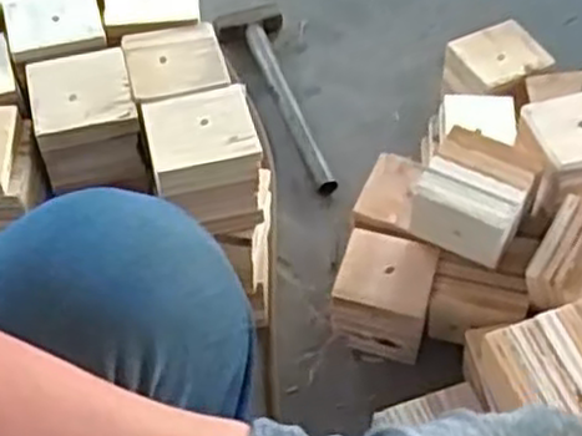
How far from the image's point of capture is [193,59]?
0.820 metres

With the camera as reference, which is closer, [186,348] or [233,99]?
[186,348]

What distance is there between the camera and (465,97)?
3.426 feet

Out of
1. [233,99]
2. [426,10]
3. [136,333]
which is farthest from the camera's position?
[426,10]

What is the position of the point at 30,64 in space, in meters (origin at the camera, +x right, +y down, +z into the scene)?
(-0.246, -0.145, 0.810)

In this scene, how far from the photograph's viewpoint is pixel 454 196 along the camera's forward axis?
0.835 m

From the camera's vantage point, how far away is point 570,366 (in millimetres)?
732

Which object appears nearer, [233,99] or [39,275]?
[39,275]

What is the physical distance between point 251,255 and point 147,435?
0.479 meters

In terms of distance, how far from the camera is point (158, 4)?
0.899 m

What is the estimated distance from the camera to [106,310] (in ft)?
1.298

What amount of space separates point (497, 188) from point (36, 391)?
0.580 metres

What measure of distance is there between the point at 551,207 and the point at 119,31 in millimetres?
452

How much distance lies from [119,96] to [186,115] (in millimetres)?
67

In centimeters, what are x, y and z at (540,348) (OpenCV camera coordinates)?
(20.1, 10.6, 74.5)

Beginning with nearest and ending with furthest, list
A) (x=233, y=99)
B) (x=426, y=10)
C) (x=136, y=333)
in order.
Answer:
(x=136, y=333), (x=233, y=99), (x=426, y=10)

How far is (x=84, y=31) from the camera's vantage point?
830mm

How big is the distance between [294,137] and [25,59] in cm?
39.5

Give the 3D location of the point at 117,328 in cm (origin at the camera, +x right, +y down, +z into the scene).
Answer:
(-7.8, 5.0, 39.2)

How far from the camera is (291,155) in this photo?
108.9 cm

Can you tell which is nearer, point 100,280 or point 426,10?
point 100,280

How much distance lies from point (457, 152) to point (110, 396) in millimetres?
576

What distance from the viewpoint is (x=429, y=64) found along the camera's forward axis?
1.175 metres
